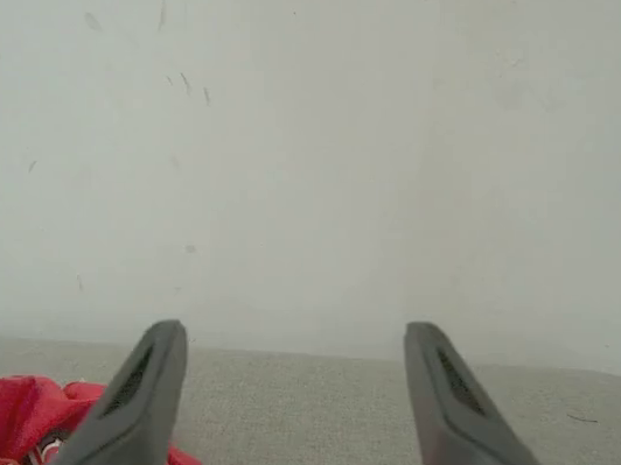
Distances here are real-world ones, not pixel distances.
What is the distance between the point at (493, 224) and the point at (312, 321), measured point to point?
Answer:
204 millimetres
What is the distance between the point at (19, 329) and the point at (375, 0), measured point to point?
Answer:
502 millimetres
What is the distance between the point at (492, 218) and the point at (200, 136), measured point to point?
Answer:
281 millimetres
